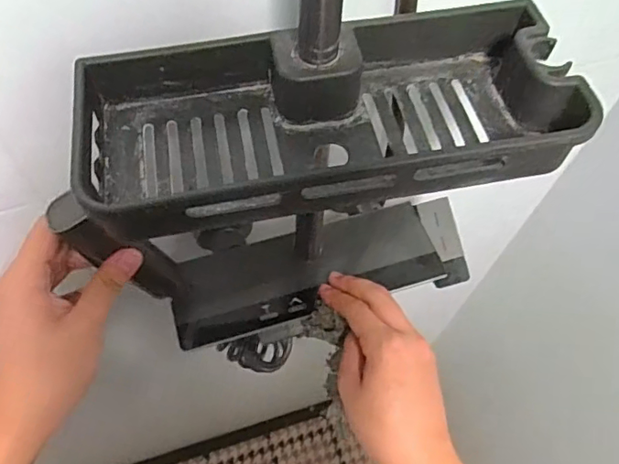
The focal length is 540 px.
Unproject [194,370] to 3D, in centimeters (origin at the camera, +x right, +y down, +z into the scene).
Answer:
(-30.3, 36.4, 140.3)

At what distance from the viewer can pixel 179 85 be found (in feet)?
1.088

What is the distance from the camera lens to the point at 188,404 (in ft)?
4.576

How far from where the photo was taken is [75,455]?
50.92 inches

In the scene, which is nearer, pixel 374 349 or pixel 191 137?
pixel 191 137

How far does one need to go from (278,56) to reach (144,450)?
1307 mm

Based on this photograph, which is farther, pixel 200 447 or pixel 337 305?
pixel 200 447

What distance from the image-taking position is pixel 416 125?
0.331 meters

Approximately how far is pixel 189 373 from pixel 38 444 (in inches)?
43.34

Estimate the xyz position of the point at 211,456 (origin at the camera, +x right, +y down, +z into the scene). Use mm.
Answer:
(-255, 579, 1377)

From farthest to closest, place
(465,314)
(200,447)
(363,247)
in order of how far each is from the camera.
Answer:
(200,447), (465,314), (363,247)

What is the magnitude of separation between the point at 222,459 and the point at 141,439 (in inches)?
8.39

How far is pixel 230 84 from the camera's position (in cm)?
34.3

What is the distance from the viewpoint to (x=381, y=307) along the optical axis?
43.6 cm

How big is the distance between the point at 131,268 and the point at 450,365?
968mm

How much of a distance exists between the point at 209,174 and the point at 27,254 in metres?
0.141

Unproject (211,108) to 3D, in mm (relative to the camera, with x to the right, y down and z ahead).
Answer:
(-62, -78, 335)

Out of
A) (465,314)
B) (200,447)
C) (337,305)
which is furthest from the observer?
(200,447)

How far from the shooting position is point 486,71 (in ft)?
1.170

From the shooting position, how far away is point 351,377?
1.391 feet

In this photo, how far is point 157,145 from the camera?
32.0 cm

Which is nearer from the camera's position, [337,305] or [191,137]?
[191,137]

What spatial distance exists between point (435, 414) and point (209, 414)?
3.660ft
